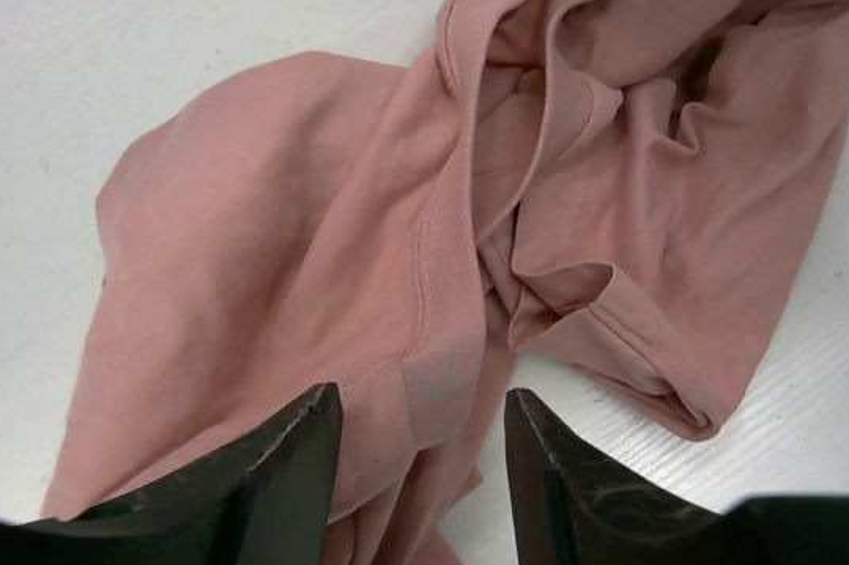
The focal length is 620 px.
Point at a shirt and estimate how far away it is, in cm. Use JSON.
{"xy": [300, 214], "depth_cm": 20.0}
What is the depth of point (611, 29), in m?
0.215
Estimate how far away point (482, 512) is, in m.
0.264
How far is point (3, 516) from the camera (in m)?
0.287
